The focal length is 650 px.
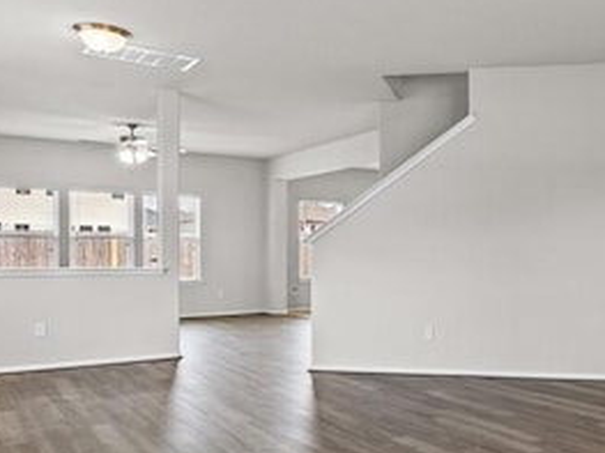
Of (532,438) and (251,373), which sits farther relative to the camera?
(251,373)

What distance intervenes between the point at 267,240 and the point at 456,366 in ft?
20.9

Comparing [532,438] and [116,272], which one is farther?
[116,272]

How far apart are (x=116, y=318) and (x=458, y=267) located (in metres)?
3.40

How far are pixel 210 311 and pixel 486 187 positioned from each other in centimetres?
662

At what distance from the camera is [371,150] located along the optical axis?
892 cm

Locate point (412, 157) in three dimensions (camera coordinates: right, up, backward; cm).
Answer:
(108, 64, -621)

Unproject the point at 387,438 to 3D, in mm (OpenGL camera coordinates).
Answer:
(500, -1229, -3658)

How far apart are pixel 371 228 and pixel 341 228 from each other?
285 mm

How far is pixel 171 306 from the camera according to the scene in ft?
23.0

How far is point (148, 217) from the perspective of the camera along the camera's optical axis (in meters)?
11.2

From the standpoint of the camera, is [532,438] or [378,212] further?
[378,212]

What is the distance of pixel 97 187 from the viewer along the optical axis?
35.9 feet

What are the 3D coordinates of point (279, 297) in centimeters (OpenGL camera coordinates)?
(-32, -127, -1149)

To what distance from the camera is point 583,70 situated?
17.6ft

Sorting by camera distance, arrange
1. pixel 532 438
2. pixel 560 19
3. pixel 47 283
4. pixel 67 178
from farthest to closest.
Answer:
1. pixel 67 178
2. pixel 47 283
3. pixel 560 19
4. pixel 532 438

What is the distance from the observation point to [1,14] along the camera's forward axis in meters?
5.07

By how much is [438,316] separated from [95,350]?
3326mm

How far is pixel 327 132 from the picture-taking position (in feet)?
29.2

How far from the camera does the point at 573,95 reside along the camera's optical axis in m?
5.39

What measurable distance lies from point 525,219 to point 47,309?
445cm

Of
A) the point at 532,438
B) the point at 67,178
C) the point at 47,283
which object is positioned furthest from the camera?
the point at 67,178

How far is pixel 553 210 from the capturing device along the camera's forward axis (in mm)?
5364
